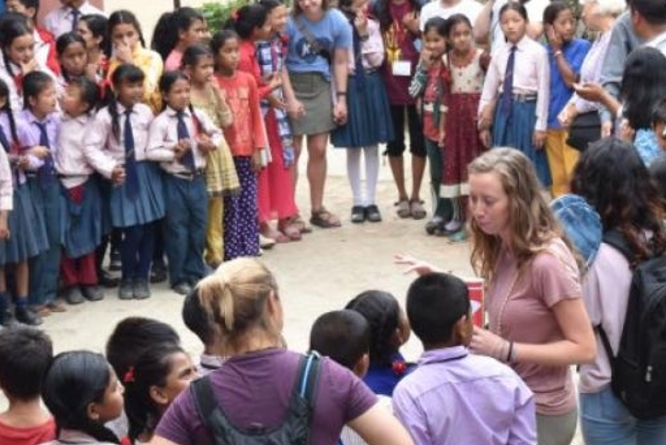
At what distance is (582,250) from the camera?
17.5ft

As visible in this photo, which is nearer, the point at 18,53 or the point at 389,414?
the point at 389,414

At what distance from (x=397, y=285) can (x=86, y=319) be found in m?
1.80

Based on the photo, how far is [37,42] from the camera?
9672mm

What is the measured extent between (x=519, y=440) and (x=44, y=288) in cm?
503

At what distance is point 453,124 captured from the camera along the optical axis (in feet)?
33.4

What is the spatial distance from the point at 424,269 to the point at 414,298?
302 mm

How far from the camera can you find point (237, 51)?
9757 mm

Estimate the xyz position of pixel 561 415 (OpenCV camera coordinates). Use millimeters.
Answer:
(676, 573, 5036)

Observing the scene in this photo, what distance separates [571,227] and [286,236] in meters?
5.27

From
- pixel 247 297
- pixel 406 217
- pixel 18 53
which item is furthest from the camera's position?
pixel 406 217

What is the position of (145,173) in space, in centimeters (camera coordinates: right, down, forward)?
(-105, -27, 930)

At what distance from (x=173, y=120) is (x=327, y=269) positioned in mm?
1362

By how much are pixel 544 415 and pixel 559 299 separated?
355mm

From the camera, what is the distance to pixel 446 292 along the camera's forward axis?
4.48 metres

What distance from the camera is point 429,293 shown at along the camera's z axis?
14.7ft

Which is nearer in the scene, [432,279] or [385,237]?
[432,279]

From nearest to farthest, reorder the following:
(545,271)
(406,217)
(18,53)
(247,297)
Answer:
(247,297), (545,271), (18,53), (406,217)

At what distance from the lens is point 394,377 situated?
185 inches

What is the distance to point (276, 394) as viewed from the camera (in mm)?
3954

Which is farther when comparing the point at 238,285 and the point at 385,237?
the point at 385,237

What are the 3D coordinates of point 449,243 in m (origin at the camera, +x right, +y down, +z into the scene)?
(0.72, 0.13, 10.40)

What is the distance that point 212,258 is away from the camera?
987 centimetres
